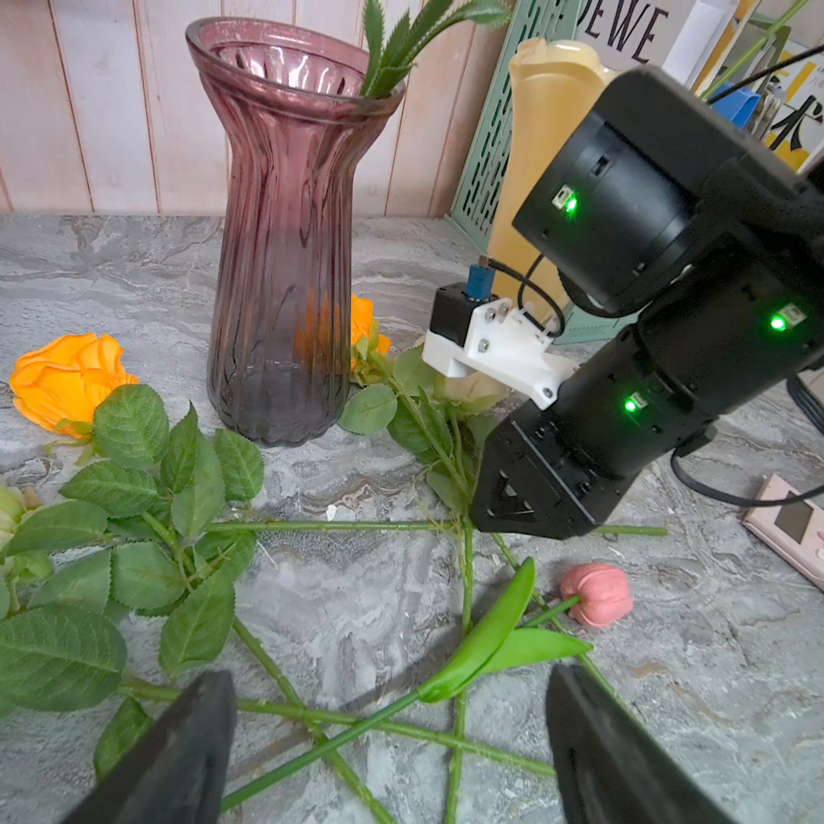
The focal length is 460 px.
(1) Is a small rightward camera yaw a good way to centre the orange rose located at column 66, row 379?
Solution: no
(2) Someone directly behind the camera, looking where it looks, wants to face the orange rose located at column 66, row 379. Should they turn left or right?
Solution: left
